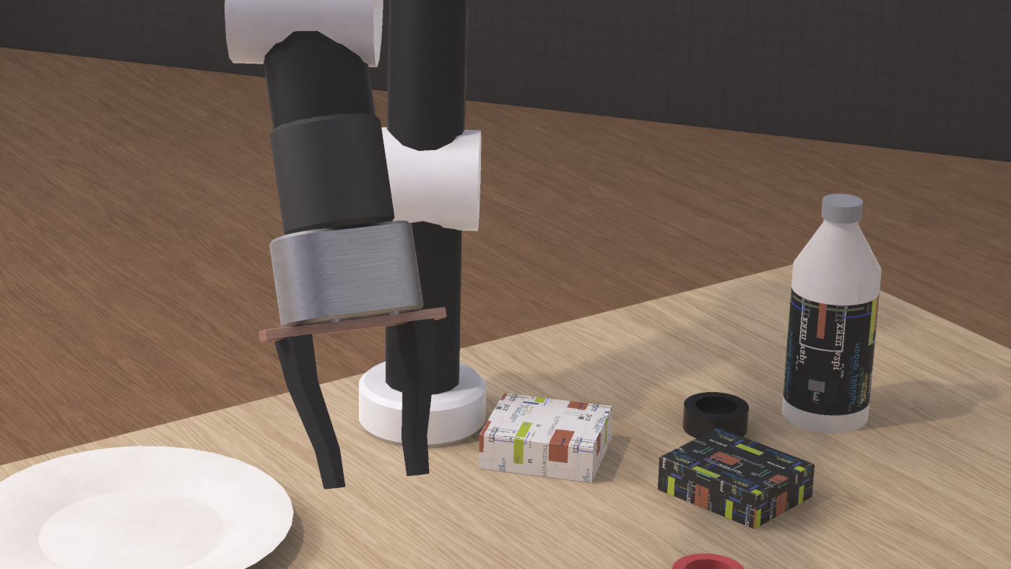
Need the bottle seen at (832, 323)'s length.
A. 0.09 metres B. 0.02 metres C. 0.05 metres D. 0.18 metres
D
gripper aperture needed for the bottle seen at (832, 323)?
A. 0.03 metres B. 0.07 metres
B
Could you tell me whether the box seen at (736, 477) would fit into a gap 0.2 metres wide?
A. No B. Yes
B
What's the distance between the bottle seen at (832, 323) and the roll of tape seen at (715, 414)?
A. 0.08 metres B. 0.12 metres C. 0.05 metres
B
